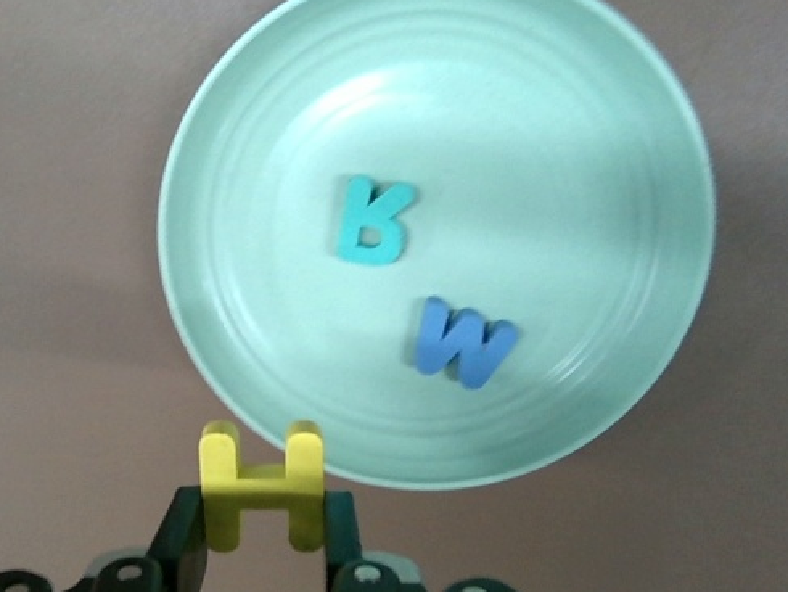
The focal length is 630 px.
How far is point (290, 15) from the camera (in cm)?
21.0
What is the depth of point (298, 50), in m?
0.22
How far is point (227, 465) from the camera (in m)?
0.15
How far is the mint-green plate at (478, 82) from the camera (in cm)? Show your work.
True span ≈ 19.6 cm
Edge pixels: (193, 102), (680, 339)
Span in pixels = √((680 − 193)² + (339 − 102)²) = 542 px
Distance from the camera = focal length × true span ÷ span in pixels = 630 × 19.6 ÷ 542 = 22.8 cm
